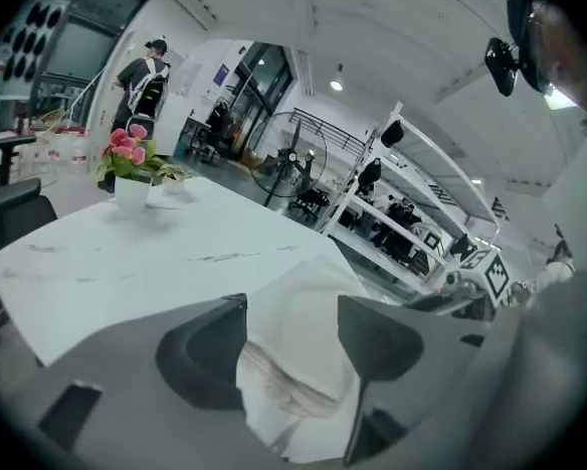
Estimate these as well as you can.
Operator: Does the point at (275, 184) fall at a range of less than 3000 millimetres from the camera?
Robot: Yes
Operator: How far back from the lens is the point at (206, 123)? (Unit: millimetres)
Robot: I'd estimate 2683 millimetres.
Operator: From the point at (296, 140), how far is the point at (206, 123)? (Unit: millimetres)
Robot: 3037 millimetres
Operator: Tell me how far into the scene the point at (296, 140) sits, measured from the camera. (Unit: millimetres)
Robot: 1208 millimetres from the camera.
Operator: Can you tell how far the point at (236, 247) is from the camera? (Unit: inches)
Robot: Around 13 inches.
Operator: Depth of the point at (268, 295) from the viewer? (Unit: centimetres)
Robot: 26 centimetres from the camera.
